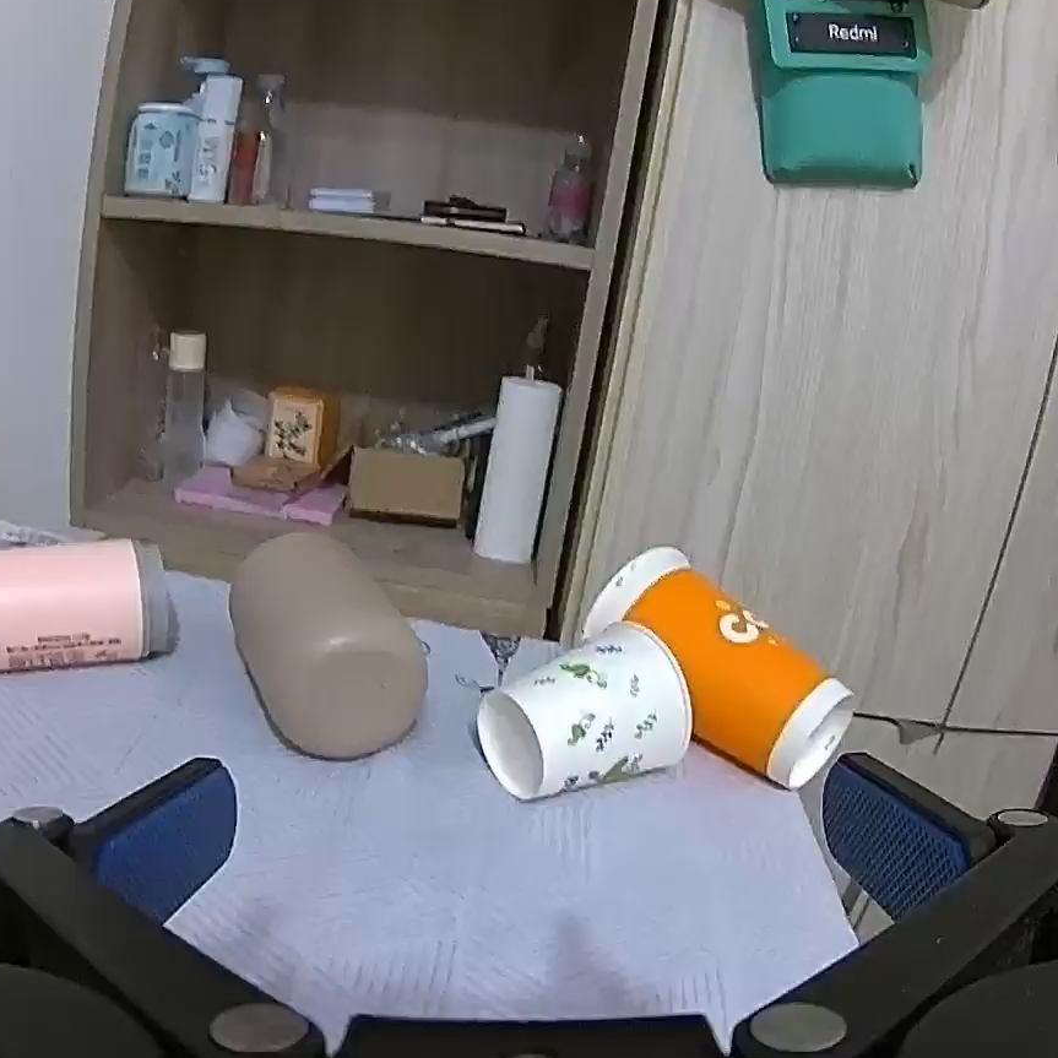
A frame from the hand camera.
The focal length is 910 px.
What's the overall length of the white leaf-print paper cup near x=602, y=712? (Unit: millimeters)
~98 mm
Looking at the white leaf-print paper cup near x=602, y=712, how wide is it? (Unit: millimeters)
~61 mm
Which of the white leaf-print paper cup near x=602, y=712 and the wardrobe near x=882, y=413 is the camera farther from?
The wardrobe
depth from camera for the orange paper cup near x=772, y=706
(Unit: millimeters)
~432 mm
